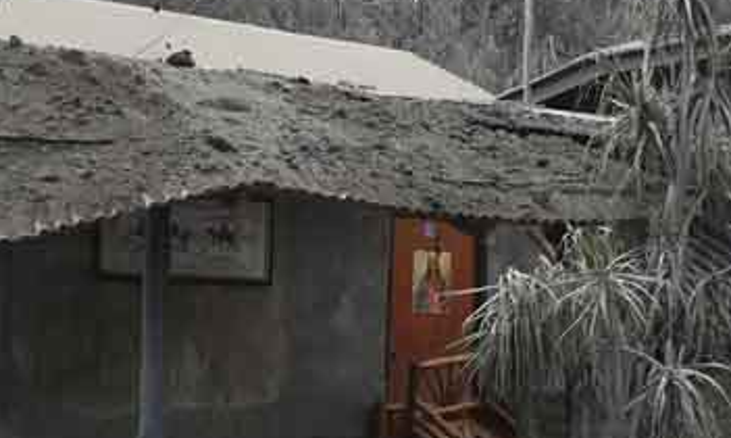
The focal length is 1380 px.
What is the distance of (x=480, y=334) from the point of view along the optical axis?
20.8 feet

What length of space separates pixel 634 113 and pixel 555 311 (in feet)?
3.76

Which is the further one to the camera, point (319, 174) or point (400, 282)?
point (400, 282)

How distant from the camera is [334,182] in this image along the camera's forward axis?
6.70 metres

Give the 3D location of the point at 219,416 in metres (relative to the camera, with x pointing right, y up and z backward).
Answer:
(-0.92, -1.25, -8.87)

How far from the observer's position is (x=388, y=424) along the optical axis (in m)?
9.60

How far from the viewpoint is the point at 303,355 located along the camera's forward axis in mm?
9333

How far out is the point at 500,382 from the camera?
6357 millimetres

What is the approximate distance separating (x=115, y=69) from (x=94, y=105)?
0.70 meters

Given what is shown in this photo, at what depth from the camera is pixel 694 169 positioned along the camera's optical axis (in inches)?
261

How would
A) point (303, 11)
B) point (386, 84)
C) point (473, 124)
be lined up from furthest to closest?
1. point (303, 11)
2. point (386, 84)
3. point (473, 124)

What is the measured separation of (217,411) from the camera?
8.86 m

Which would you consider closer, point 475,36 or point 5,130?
point 5,130

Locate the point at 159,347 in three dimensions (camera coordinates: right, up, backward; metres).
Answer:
(-1.00, -0.62, -6.81)

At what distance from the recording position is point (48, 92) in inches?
289

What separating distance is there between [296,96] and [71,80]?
4.64ft

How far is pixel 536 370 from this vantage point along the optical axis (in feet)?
20.8

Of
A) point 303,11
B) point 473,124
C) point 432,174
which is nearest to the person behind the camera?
point 432,174

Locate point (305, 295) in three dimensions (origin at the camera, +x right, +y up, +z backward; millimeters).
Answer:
(-403, -513, -9363)

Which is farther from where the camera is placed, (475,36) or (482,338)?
(475,36)

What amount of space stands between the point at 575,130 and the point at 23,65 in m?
3.58

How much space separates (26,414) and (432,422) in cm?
274

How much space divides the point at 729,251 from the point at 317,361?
2934mm
